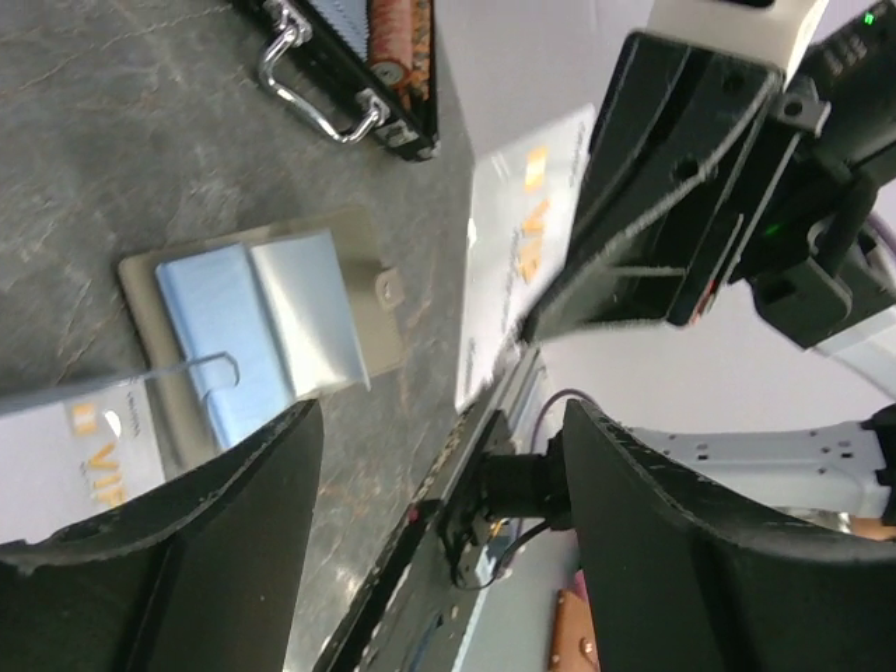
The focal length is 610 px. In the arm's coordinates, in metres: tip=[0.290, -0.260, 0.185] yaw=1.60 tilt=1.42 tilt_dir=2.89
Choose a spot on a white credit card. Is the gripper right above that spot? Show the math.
White credit card: pixel (525, 175)
Spot straight below the gripper: (51, 466)
Offset right in the image ≈ -0.003 m
Offset up in the image ≈ 0.059 m
Image right, in the arm's axes = (cos(yaw), sin(yaw)) = (cos(1.60), sin(1.60)) = (-0.029, 1.000)
Image up, in the arm's axes = (-sin(yaw), cos(yaw)) = (-1.000, -0.029)
Move = offset right × image right + offset up × image up = -0.003 × (-0.029, 1.000) + 0.059 × (-1.000, -0.029) = (-0.059, -0.005) m
New position = tip + move = (0.290, -0.260) + (-0.059, -0.005) = (0.231, -0.265) m
Distance to move = √((-0.059)² + (-0.005)²) = 0.059 m
Lined up (within 0.02 m)? 0.059 ≥ 0.02, so no
